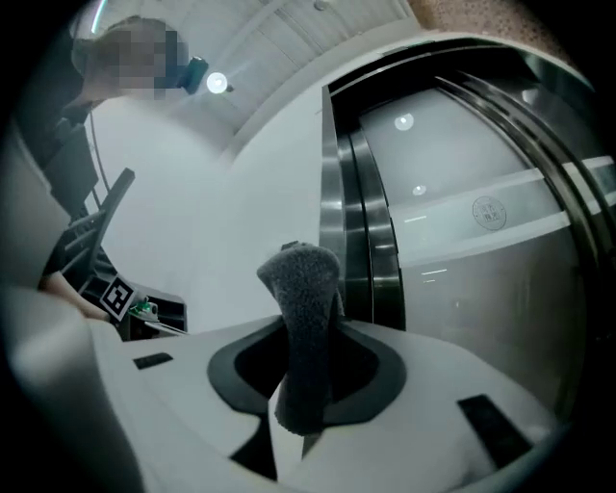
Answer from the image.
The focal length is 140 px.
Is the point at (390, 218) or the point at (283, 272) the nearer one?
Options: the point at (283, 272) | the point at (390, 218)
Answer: the point at (283, 272)
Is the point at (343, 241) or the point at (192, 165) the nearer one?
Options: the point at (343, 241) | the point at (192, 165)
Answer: the point at (343, 241)
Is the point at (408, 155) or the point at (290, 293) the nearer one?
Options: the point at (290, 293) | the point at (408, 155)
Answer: the point at (290, 293)
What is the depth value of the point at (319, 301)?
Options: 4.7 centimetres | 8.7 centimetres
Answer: 8.7 centimetres
